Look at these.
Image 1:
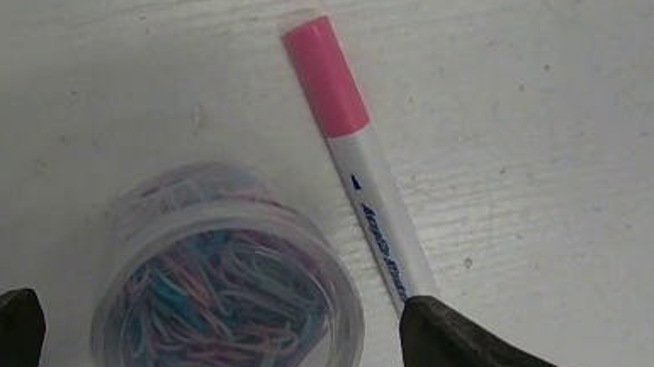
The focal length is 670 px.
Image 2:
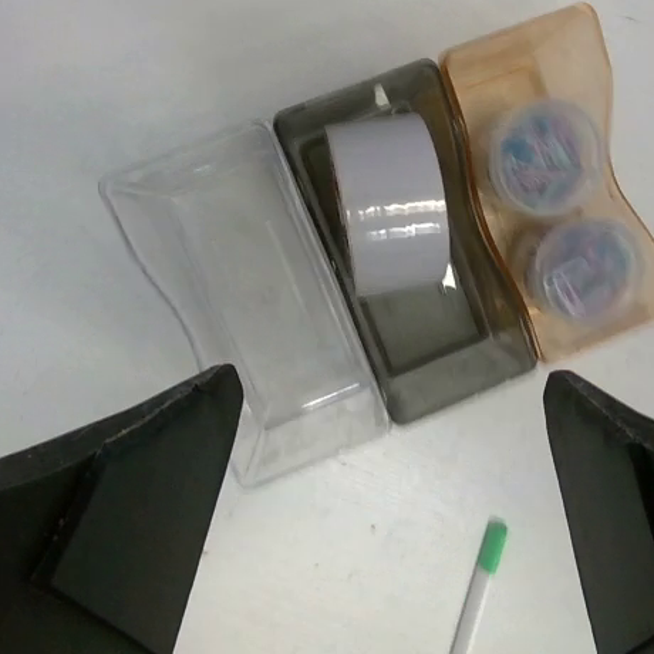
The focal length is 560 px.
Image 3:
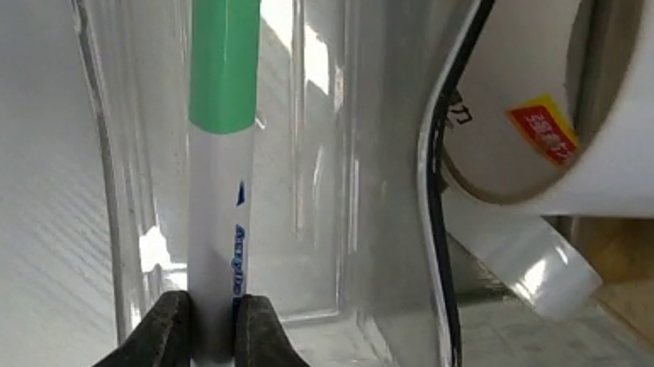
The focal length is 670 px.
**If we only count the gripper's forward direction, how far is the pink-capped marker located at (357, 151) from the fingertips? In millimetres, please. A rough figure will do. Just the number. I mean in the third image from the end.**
49

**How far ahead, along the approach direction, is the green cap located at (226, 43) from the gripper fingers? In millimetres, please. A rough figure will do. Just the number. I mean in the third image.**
19

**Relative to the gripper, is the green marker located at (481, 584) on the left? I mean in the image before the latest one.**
No

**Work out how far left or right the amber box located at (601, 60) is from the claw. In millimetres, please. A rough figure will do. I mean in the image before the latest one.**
right 98

